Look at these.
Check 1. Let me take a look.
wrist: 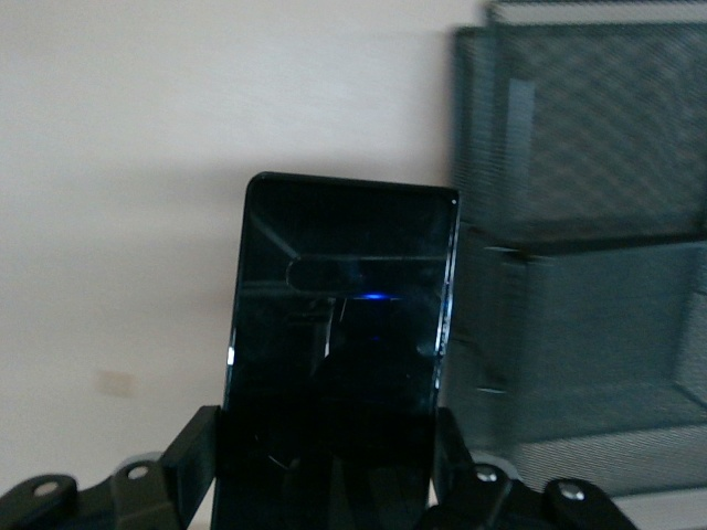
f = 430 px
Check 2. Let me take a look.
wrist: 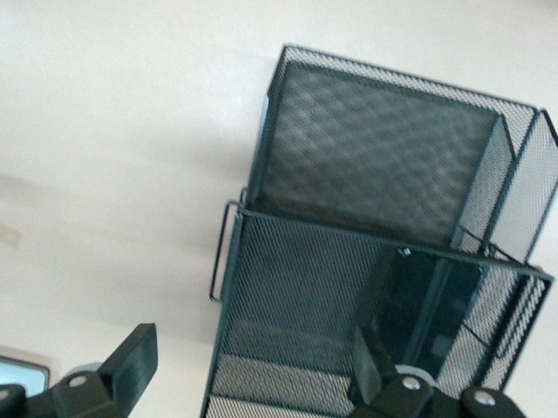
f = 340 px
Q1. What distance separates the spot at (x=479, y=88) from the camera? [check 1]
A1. 33.1 centimetres.

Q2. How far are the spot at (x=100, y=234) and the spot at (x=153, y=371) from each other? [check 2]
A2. 31.6 centimetres.

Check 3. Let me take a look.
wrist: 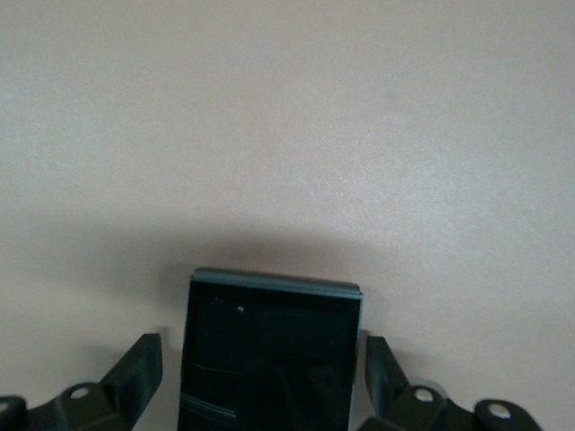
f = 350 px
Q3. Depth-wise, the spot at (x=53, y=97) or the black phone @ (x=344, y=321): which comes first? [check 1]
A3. The black phone @ (x=344, y=321).

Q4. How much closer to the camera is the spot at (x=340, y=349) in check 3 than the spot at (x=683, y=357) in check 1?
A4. 27.9 centimetres.

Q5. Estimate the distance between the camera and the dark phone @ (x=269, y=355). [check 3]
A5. 13.9 centimetres.

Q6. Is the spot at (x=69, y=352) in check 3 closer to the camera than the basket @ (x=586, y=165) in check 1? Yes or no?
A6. Yes.

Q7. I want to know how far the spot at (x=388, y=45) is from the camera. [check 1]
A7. 31.8 centimetres.

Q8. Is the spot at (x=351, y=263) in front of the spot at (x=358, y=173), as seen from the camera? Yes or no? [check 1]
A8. Yes.

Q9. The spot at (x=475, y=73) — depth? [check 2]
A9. 36.9 centimetres.

